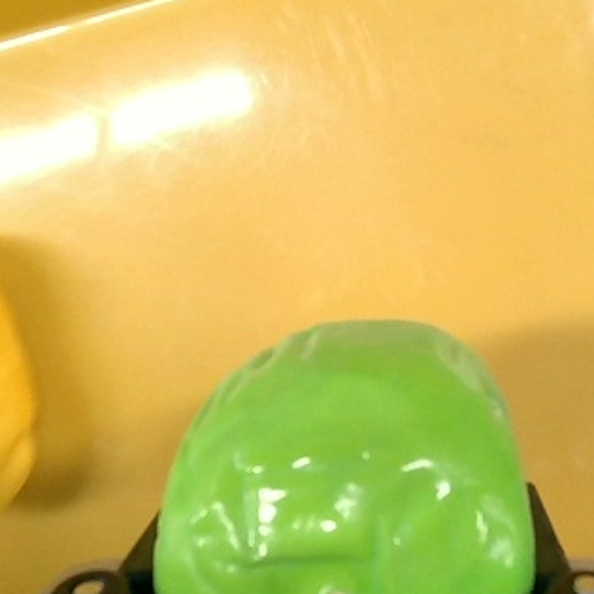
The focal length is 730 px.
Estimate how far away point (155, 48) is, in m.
0.230
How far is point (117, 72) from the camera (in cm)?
23.0
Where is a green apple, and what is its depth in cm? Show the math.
Location: (342, 508)
Edges: (159, 519), (532, 519)
Apparent size = 532 - 159 = 373 px
Real size ~ 5.8 cm
Depth = focal length * real size / apparent size = 730 * 5.8 / 373 = 11.4 cm
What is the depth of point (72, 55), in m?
0.230
